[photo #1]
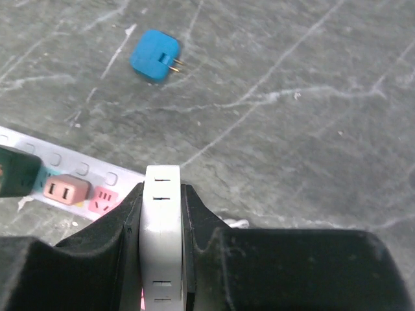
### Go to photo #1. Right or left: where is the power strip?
left

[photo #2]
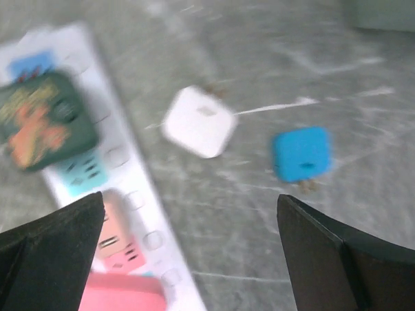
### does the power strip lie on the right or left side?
left

